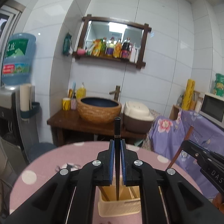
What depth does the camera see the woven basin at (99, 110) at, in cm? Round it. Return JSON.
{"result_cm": 74}
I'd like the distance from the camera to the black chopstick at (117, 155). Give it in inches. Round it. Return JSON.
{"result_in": 4}
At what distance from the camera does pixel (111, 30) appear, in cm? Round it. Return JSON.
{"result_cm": 92}
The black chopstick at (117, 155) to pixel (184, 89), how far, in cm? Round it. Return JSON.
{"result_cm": 143}
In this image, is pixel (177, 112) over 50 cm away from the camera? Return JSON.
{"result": true}
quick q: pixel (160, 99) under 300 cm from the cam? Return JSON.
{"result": true}
